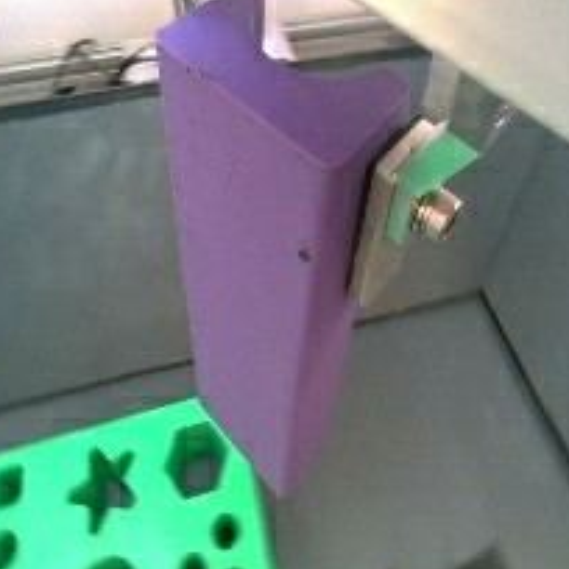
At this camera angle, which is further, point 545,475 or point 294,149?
point 545,475

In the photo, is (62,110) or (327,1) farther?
(327,1)

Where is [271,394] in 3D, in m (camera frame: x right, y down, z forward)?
(-0.005, 0.031, 0.163)

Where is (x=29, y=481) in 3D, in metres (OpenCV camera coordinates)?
(-0.209, 0.121, 0.347)

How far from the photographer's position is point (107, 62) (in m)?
0.784

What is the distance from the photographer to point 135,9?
87.4 centimetres

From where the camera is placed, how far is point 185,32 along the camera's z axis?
119 millimetres

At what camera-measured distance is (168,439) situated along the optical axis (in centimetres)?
37.0

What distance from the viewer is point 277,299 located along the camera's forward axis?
132 millimetres

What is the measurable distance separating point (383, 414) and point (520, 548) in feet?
0.467

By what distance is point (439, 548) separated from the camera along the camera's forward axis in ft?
1.252

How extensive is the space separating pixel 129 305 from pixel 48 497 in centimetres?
15.5

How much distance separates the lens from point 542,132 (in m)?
0.511

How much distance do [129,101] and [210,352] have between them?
1.021 ft

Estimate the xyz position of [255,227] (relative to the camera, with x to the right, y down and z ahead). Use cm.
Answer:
(-0.8, -1.2, 12.2)

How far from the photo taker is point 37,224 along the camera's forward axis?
41.7 centimetres

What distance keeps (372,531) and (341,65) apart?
35.3cm

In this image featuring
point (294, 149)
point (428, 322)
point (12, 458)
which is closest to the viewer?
point (294, 149)

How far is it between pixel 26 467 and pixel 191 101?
0.338m

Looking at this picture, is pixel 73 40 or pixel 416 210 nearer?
pixel 416 210

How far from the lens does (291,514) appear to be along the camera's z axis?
0.391m

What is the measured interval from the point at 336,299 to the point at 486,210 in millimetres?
436

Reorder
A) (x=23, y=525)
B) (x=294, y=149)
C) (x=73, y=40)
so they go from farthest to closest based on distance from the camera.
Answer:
(x=73, y=40)
(x=23, y=525)
(x=294, y=149)
